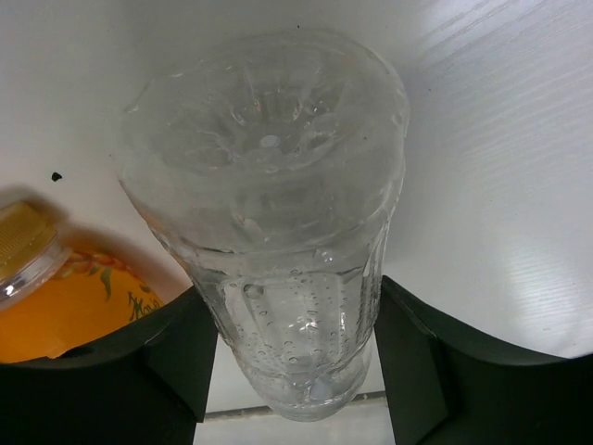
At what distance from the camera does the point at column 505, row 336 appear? Approximately 22.8 centimeters
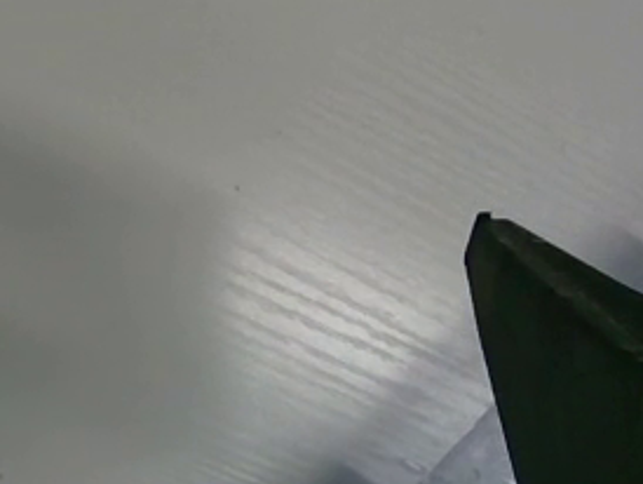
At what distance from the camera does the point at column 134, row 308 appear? Approximately 25.6 centimeters
